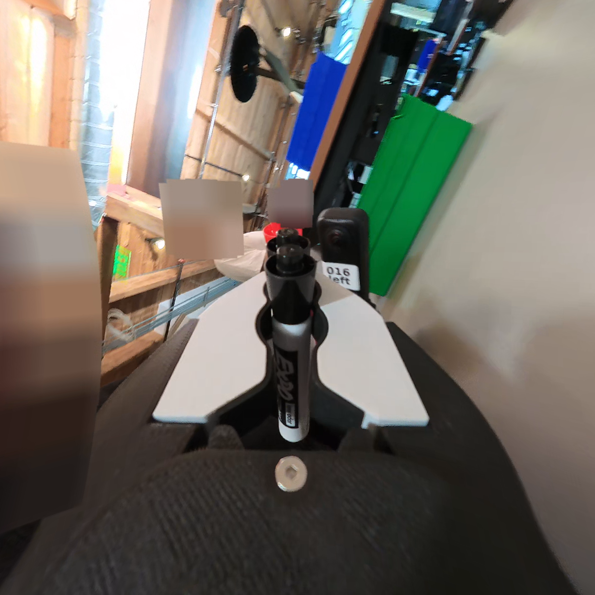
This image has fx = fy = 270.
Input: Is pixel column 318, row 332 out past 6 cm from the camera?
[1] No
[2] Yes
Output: 2
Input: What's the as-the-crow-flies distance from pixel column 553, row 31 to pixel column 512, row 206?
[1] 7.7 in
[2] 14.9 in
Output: 1
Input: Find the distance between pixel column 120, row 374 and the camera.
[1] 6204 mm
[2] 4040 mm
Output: 2
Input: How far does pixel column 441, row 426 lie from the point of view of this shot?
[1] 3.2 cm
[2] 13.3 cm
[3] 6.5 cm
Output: 3
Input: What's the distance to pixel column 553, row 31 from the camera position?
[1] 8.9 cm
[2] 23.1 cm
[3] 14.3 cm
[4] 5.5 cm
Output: 2
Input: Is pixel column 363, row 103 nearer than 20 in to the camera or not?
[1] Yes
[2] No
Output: 2
